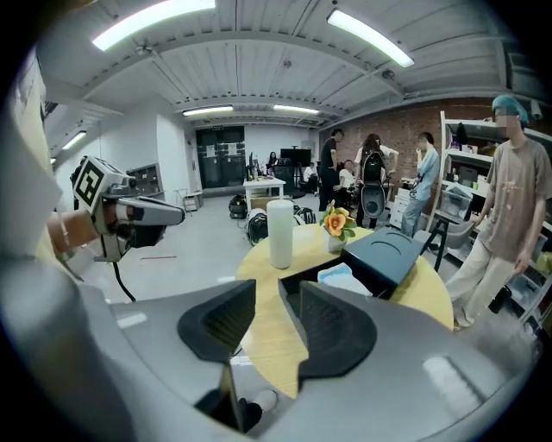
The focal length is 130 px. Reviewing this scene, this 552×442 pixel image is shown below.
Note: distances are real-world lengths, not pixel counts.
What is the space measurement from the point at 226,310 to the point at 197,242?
2.157 meters

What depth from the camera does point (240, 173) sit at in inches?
197.33

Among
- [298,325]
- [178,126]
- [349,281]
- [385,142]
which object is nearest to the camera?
[298,325]

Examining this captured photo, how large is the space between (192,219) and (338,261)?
3101 mm

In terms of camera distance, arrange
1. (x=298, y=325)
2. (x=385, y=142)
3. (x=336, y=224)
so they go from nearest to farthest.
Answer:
(x=298, y=325), (x=336, y=224), (x=385, y=142)

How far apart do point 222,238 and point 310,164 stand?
4.152 m

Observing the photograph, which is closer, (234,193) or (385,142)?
(385,142)

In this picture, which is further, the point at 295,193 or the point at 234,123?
the point at 234,123

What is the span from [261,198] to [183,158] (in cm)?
331.0

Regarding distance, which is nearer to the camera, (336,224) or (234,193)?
(336,224)

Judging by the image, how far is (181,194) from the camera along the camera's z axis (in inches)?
120.02

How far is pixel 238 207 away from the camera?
245.5 centimetres

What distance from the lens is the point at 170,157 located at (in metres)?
2.529

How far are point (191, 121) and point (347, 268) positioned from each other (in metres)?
5.896

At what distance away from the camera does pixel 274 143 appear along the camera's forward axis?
4.728 m

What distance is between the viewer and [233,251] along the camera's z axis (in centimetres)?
161.2

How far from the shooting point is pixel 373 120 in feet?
7.963

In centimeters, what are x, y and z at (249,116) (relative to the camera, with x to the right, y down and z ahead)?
(-106.1, -366.6, 396.2)

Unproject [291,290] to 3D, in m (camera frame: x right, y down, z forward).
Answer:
(0.026, 0.156, 0.258)

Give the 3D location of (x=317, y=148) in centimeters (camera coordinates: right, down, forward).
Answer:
(165.7, -298.4, 503.4)

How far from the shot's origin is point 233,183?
5101 mm

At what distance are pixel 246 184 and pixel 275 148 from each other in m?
3.685

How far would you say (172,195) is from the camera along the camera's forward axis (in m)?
2.623
